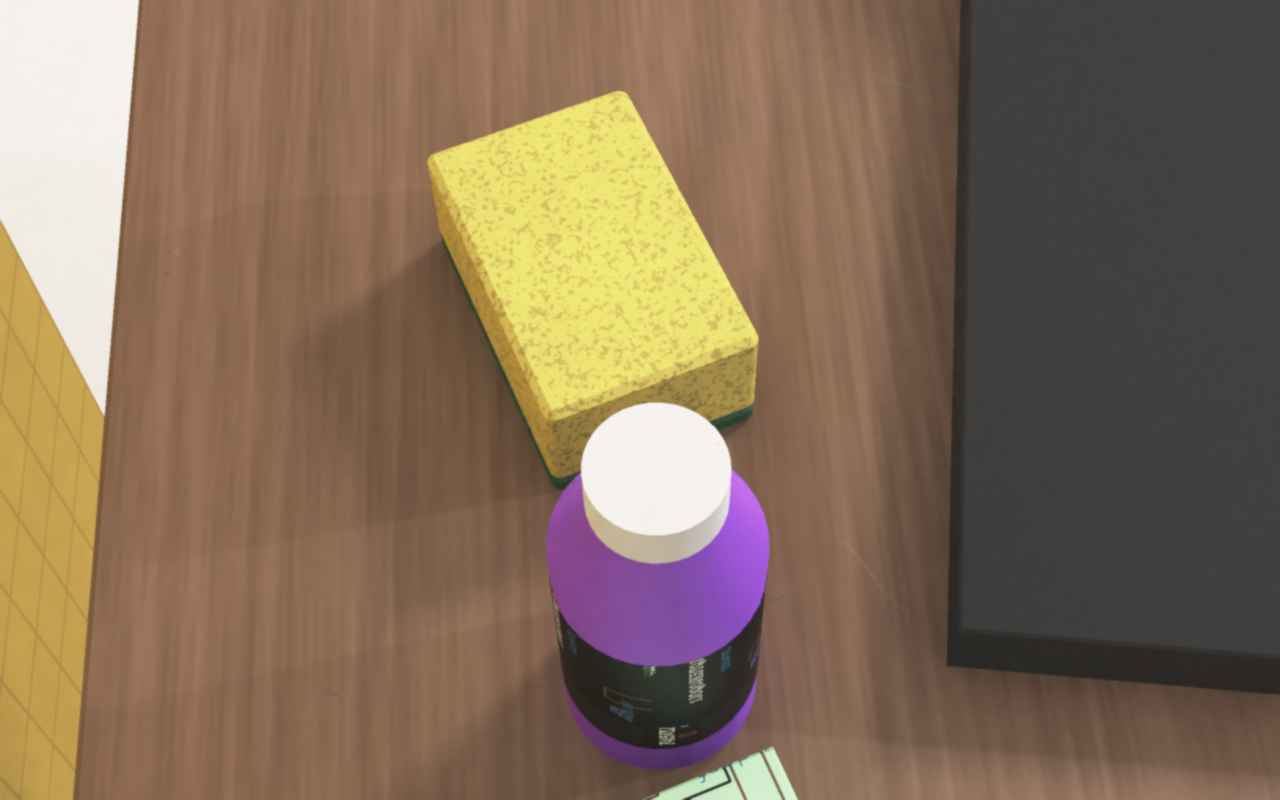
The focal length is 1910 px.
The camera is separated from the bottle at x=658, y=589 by 39.1cm.
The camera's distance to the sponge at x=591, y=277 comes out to 49.1cm.
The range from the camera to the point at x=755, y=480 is 50.6cm.
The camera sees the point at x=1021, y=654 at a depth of 46.6cm.
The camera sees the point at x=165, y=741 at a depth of 47.2cm.
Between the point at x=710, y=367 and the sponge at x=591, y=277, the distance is 3.9cm.
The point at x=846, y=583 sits 49.1cm from the camera.
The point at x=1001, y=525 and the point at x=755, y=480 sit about 6.9cm from each other.
